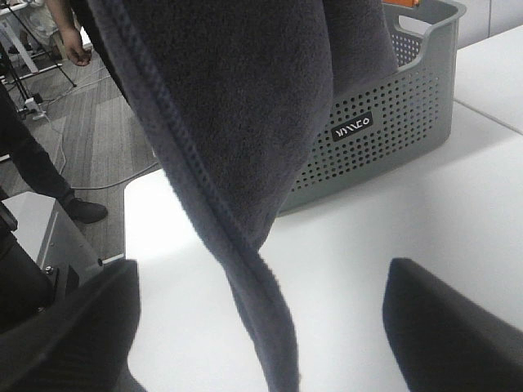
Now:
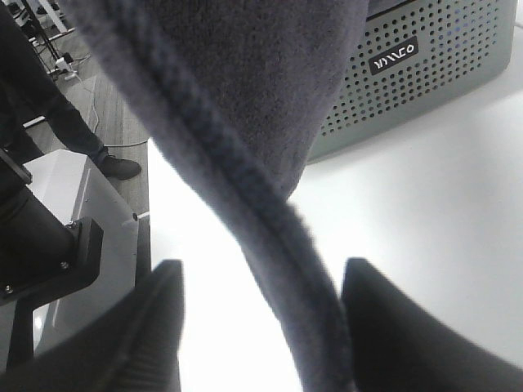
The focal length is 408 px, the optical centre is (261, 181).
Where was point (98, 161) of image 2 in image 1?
[64, 204]
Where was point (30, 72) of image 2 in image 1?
[2, 114]
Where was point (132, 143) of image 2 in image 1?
[100, 186]
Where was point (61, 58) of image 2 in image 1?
[31, 98]
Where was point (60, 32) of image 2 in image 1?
[30, 72]
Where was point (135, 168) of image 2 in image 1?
[101, 212]
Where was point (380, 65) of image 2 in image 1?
[341, 134]
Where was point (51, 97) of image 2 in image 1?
[21, 139]
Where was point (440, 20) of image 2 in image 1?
[390, 99]
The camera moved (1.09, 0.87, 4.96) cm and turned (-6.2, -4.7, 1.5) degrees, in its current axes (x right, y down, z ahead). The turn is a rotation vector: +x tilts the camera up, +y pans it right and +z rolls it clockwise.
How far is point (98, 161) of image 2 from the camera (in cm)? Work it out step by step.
In image 1: (64, 204)
Lens distortion: small
With the camera's turn undone = (64, 204) rotated by (6.2, 4.7, -1.5) degrees = (104, 164)
Disparity in x = 104 - 98 = 6 px, too small to triangulate
Depth ~ 183.4 cm
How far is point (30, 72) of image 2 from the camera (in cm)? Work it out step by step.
In image 1: (2, 114)
Lens distortion: small
With the camera's turn undone = (2, 114) rotated by (6.2, 4.7, -1.5) degrees = (39, 78)
Disparity in x = 39 - 30 = 9 px, too small to triangulate
Depth ~ 153.8 cm
